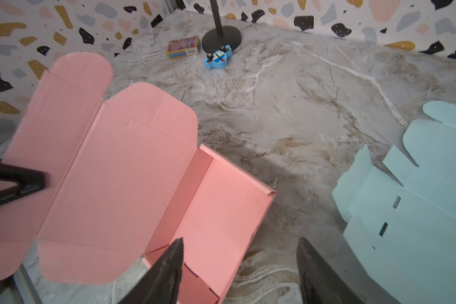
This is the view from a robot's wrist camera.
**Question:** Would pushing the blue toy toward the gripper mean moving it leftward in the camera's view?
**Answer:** No.

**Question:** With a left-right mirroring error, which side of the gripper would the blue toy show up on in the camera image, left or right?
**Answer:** Right.

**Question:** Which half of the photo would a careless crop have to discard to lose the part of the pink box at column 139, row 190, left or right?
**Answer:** Left.

